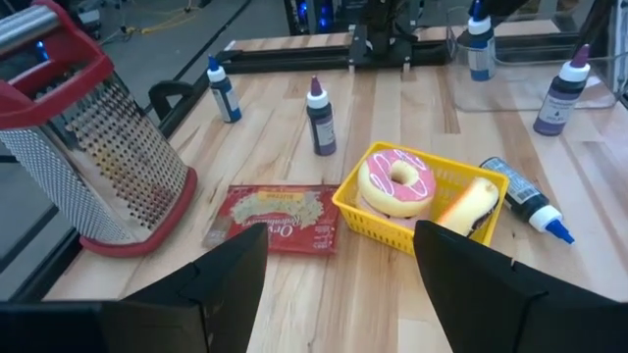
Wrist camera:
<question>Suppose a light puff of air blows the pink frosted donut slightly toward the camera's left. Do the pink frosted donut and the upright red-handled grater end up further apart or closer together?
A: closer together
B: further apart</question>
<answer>A</answer>
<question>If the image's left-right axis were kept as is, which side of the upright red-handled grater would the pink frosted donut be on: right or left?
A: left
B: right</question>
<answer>B</answer>
